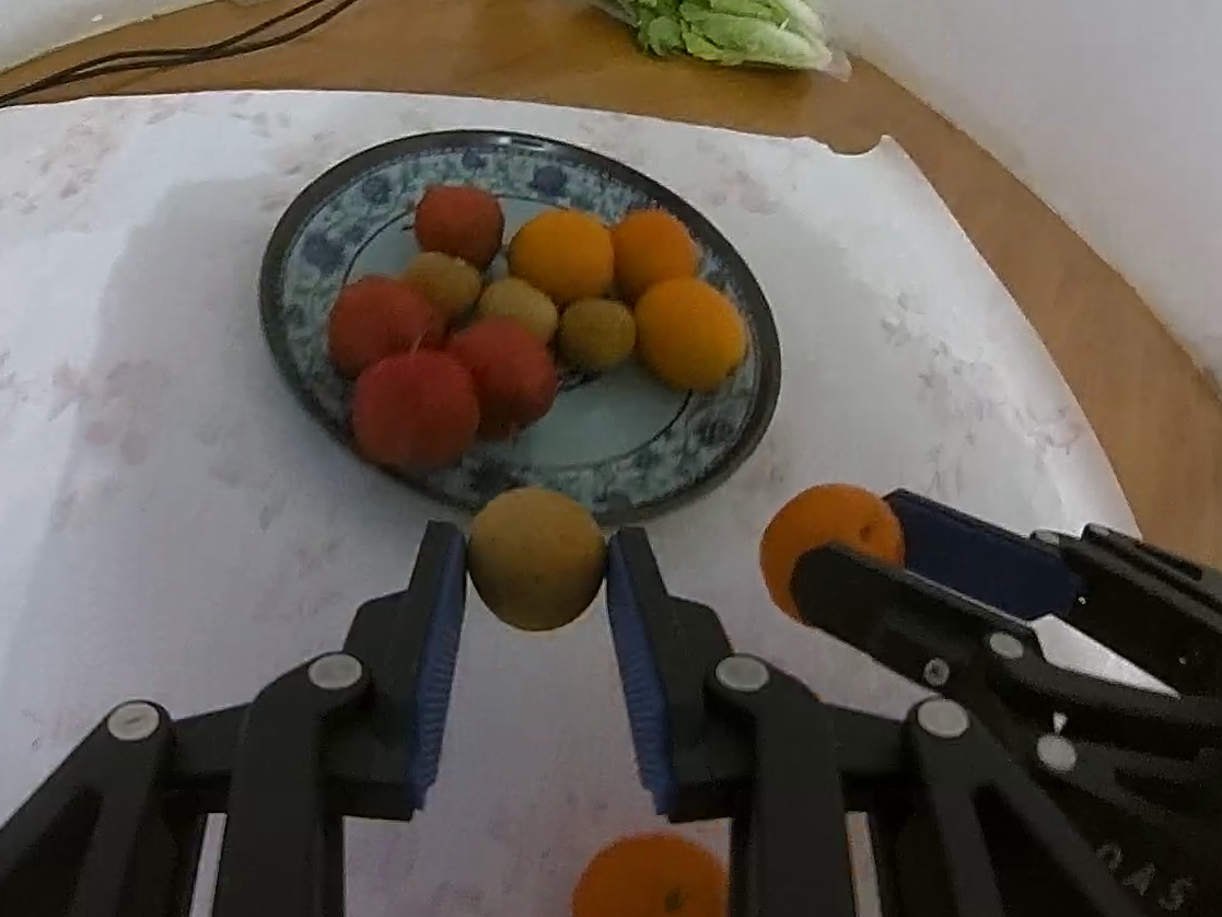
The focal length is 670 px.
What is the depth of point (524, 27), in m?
0.408
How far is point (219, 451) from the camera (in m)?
0.177
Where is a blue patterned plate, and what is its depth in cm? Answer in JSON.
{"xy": [632, 447], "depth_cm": 20.2}
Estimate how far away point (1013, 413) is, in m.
0.260
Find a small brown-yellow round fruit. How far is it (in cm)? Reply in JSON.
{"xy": [535, 555], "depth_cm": 11.2}
